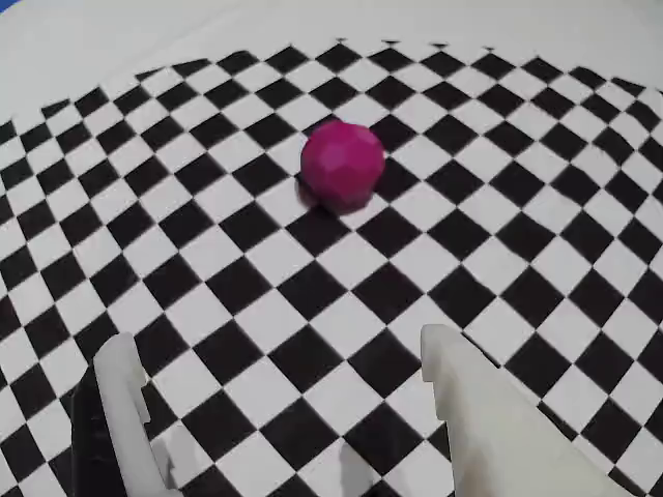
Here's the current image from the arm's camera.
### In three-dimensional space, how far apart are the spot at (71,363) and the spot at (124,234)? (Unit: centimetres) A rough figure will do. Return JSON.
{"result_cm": 6}

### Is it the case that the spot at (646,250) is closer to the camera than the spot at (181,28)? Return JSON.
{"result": true}

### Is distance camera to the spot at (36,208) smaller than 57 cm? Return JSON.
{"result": true}

